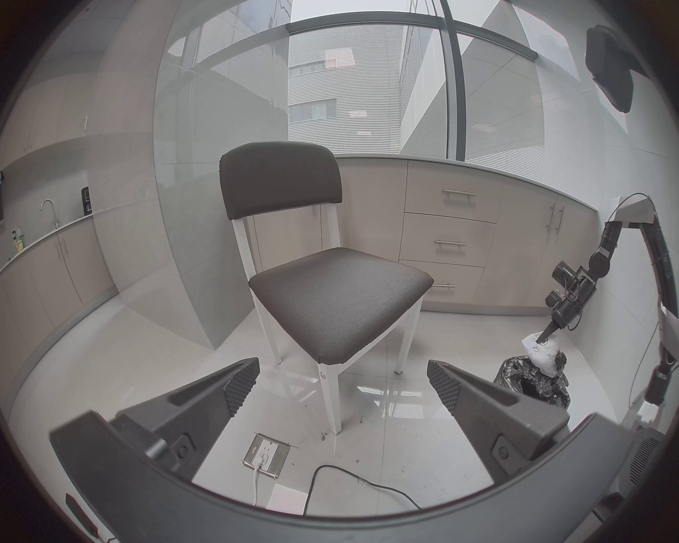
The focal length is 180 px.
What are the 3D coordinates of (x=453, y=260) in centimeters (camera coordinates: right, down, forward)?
(54.7, -5.2, 79.2)

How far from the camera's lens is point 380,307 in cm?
33.8

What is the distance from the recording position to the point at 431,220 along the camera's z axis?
2.419 feet

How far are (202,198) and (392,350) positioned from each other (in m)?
1.038

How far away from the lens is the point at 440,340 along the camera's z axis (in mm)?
803

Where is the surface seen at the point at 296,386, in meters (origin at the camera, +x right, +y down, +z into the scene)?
(-0.164, 0.438, 0.613)

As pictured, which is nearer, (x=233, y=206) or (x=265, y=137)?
(x=233, y=206)

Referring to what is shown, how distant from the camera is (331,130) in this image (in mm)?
1120

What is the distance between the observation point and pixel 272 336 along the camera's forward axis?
2.083 feet

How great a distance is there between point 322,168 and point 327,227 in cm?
33.5

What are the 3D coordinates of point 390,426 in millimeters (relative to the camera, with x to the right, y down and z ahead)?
(166, 505, 472)

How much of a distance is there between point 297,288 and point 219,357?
2.137 ft

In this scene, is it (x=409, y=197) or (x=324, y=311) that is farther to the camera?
(x=409, y=197)

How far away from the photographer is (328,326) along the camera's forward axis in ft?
0.976

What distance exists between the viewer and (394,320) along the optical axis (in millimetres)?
336

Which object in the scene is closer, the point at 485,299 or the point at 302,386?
the point at 302,386

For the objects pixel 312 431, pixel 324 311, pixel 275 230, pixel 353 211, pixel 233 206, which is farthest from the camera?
pixel 275 230

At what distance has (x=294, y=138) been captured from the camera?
119.3 cm

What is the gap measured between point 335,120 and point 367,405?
1.647 metres

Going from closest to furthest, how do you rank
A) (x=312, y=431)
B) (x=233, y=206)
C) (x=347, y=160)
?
1. (x=233, y=206)
2. (x=312, y=431)
3. (x=347, y=160)

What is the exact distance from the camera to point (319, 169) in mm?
534

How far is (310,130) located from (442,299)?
4.740 ft

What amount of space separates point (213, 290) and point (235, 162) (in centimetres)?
58.8
